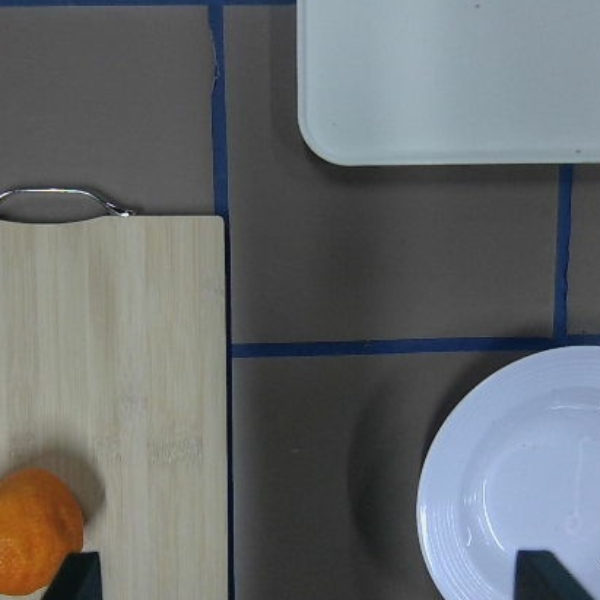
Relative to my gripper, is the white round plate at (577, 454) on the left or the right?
Right

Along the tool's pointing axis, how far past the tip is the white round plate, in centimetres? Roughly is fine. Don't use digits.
Thirty-two centimetres

